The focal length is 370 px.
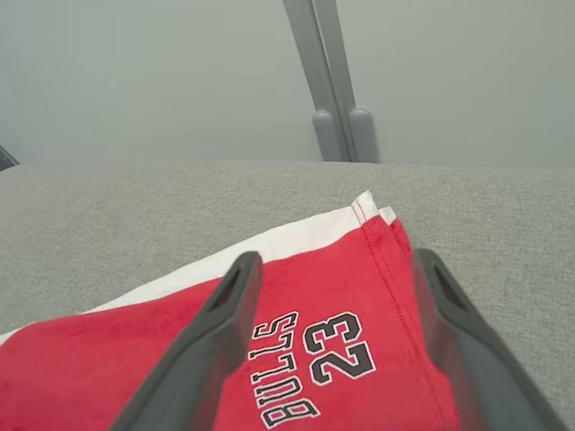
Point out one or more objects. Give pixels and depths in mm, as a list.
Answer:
- printed lettering [356,361]: 185 mm

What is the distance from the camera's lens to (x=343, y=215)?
260 mm

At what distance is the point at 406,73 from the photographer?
555 mm

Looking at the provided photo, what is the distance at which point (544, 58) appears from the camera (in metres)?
0.464

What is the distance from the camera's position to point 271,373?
19.6 centimetres

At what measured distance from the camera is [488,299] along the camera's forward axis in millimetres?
202

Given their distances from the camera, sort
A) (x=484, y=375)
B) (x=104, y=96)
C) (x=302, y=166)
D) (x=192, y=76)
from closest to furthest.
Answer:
1. (x=484, y=375)
2. (x=302, y=166)
3. (x=192, y=76)
4. (x=104, y=96)

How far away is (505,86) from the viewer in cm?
51.1

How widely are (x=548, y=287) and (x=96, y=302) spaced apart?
0.311m

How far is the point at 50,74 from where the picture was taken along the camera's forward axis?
847mm

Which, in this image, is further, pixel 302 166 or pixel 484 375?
pixel 302 166

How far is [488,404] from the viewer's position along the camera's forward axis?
60mm

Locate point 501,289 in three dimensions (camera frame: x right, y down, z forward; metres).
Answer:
(0.123, 0.043, 0.203)

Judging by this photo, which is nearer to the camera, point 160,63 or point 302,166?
point 302,166

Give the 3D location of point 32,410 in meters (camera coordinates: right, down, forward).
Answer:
(-0.139, 0.107, 0.208)

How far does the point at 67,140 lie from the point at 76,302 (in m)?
0.858

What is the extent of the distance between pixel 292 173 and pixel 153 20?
1.536 feet

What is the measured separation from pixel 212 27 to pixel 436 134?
402 mm
